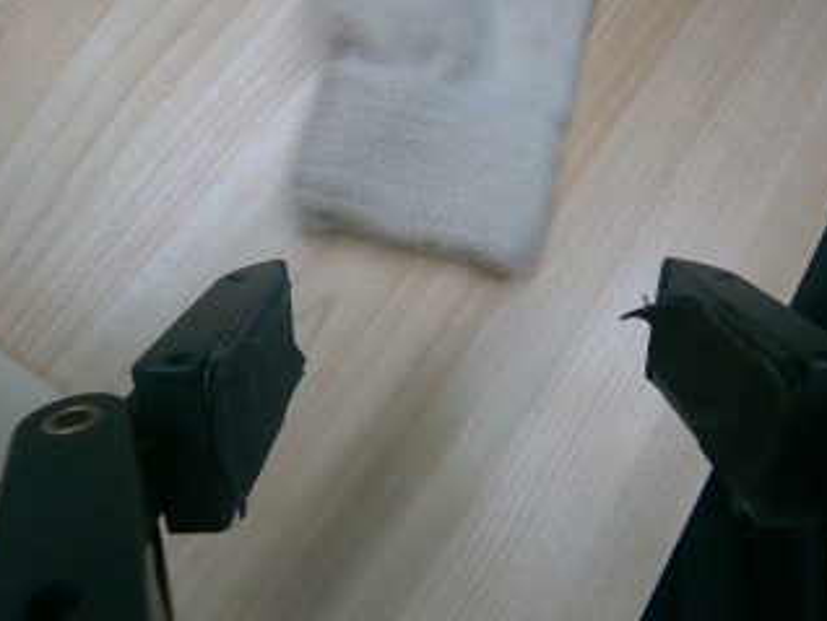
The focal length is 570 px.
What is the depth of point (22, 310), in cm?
15.5
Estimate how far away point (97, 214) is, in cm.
16.5
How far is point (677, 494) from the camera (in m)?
0.170
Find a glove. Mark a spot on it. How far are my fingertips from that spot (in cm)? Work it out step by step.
Where the fingertips would meet: pixel (462, 285), depth ≈ 10.8 cm
Glove: pixel (433, 172), depth ≈ 17.3 cm
Forward = object depth - fingertip depth = 17.3 - 10.8 = 6.5 cm
Right of the fingertips ≈ -0.6 cm
Down from the fingertips ≈ -3.7 cm
Distance = √(forward² + right² + down²) = √(6.5² + (-0.6)² + (-3.7)²) = 7.5 cm
